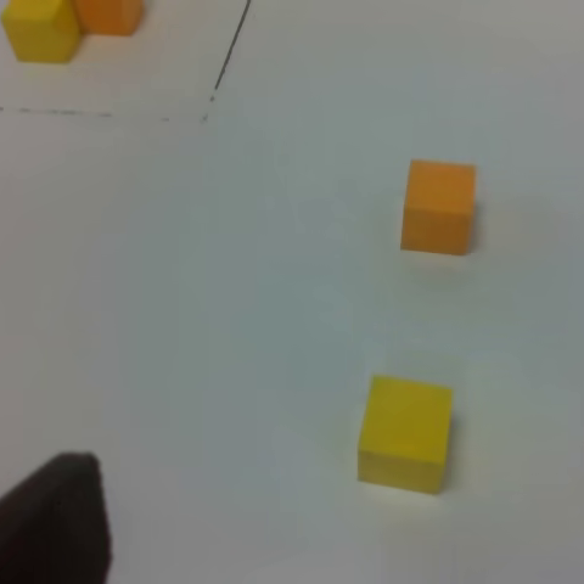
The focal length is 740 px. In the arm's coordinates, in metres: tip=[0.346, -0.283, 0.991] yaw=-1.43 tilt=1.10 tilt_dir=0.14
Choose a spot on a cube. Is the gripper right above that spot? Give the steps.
Cube: pixel (403, 441)
Where the gripper would land: below the picture
Error right in the picture ≈ 0.037 m
Error up in the picture ≈ 0.114 m
Picture right, in the arm's axes = (cos(yaw), sin(yaw)) = (cos(-1.43), sin(-1.43)) = (0.140, -0.990)
Picture up, in the arm's axes = (-sin(yaw), cos(yaw)) = (0.990, 0.140)
Move = error right * picture right + error up * picture up = 0.037 * (0.140, -0.990) + 0.114 * (0.990, 0.140) = (0.118, -0.021) m
New position = tip + move = (0.346, -0.283) + (0.118, -0.021) = (0.464, -0.304) m
Length of the move = sqrt(0.118^2 + (-0.021)^2) = 0.120 m
Lined up (within 0.02 m)? 0.120 >= 0.02, so no
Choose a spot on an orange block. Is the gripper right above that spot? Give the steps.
Orange block: pixel (441, 187)
Where the gripper would land: below the picture
Error right in the picture ≈ 0.072 m
Error up in the picture ≈ 0.281 m
Picture right, in the arm's axes = (cos(yaw), sin(yaw)) = (cos(-1.43), sin(-1.43)) = (0.140, -0.990)
Picture up, in the arm's axes = (-sin(yaw), cos(yaw)) = (0.990, 0.140)
Move = error right * picture right + error up * picture up = 0.072 * (0.140, -0.990) + 0.281 * (0.990, 0.140) = (0.288, -0.032) m
New position = tip + move = (0.346, -0.283) + (0.288, -0.032) = (0.634, -0.315) m
Length of the move = sqrt(0.288^2 + (-0.032)^2) = 0.290 m
Lined up (within 0.02 m)? 0.290 >= 0.02, so no
